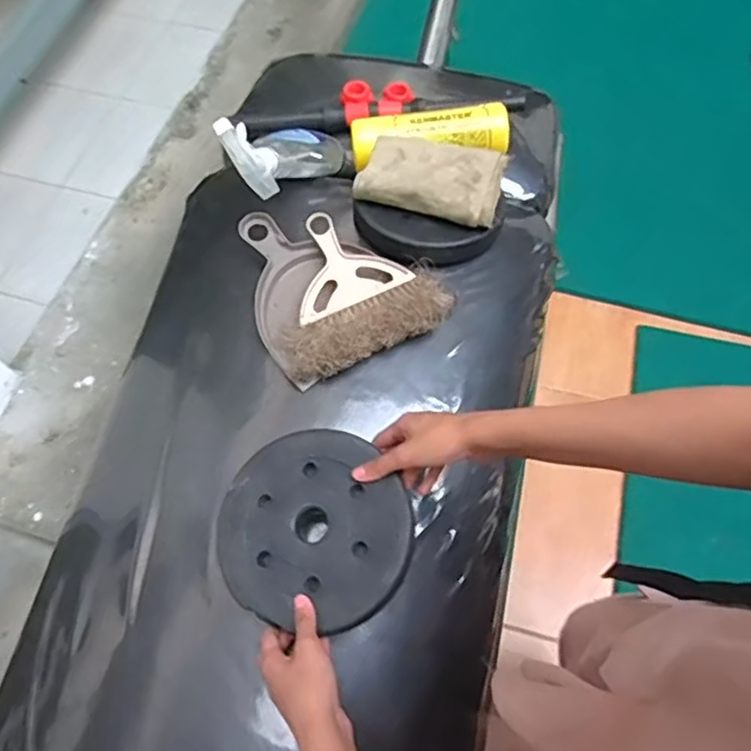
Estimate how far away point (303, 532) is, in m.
0.562
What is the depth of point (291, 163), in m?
0.761
